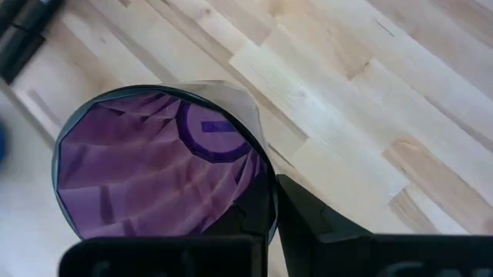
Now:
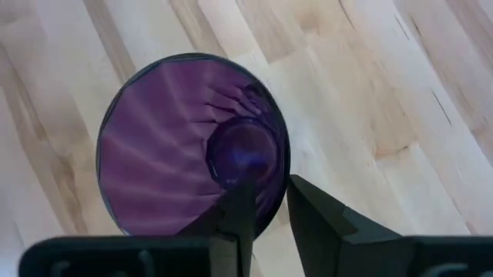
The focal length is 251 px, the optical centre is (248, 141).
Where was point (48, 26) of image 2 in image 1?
[125, 79]
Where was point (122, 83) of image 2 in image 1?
hidden
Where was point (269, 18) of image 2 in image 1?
[249, 18]
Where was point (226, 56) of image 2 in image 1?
[232, 53]
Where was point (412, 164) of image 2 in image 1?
[375, 72]
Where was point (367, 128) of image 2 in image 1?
[337, 61]
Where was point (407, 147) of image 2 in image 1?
[368, 63]
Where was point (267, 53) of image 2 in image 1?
[256, 40]
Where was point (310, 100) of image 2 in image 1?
[293, 58]
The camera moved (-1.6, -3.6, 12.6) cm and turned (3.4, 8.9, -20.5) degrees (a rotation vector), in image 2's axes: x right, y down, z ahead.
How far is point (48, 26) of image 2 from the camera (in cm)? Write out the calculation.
Same point in image 1: (125, 79)
Lens distortion: small
Without the rotation = (125, 79) rotated by (-3.4, -8.9, 20.5) degrees = (106, 41)
Disparity in x = 106 − 48 = 58 px
Pixels from centre = 106 − 248 = -142 px
Depth = (focal length × move right − pixels from centre × move ahead) / disparity = (251 × (-1.6) − (-142) × 12.6) / 58 = (-401.6 − (-1789.2)) / 58 = 1387.6 / 58 = 23.9 cm
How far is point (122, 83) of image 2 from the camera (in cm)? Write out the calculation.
Same point in image 1: hidden, so can't triangulate
Estimated depth ≈ 23.0 cm
